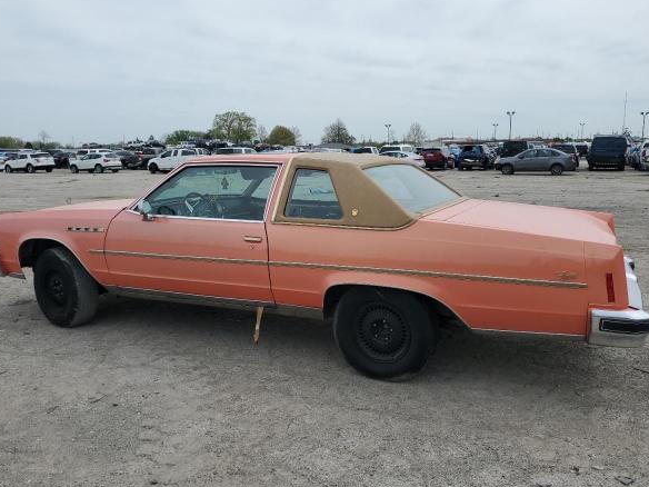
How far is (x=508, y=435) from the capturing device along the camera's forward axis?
10.4ft

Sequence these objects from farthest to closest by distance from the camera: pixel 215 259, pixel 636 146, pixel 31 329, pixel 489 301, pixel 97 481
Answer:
pixel 636 146, pixel 31 329, pixel 215 259, pixel 489 301, pixel 97 481

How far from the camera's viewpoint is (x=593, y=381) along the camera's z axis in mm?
3840

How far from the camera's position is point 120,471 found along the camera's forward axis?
287 cm

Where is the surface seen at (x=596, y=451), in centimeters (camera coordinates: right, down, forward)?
(141, 108, 300)

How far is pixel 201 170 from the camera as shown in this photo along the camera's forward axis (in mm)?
4613

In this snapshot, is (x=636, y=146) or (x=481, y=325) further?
(x=636, y=146)

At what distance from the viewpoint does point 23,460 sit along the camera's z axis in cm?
298

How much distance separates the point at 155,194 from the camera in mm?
4697

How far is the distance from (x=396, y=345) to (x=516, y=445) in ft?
3.22

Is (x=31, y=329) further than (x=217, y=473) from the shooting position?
Yes

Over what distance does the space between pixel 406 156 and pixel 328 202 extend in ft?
103

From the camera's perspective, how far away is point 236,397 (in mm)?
3674

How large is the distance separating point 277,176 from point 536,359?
91.6 inches

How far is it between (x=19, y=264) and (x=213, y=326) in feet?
6.12

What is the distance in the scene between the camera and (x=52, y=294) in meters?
5.05

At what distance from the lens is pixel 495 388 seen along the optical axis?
12.4 feet

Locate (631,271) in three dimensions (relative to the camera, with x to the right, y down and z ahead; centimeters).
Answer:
(221, 20, 416)

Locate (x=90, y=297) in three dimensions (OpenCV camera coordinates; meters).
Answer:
(-2.02, 0.47, 4.96)

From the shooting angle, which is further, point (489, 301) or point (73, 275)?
point (73, 275)

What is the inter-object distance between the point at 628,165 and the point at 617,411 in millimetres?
36886

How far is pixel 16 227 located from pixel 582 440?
188 inches

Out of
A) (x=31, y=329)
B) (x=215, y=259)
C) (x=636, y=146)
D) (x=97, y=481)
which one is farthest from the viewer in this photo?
(x=636, y=146)
